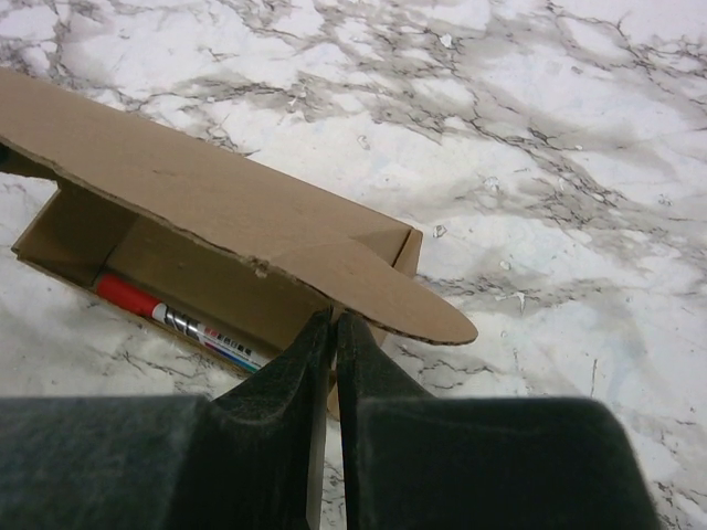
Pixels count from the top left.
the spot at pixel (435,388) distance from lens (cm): 22.2
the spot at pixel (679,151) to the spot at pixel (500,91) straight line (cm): 11.3
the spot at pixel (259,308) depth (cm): 24.2
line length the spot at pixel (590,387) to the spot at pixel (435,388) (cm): 7.7
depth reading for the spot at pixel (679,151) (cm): 25.9
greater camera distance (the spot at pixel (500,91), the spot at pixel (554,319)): spot at pixel (500,91)
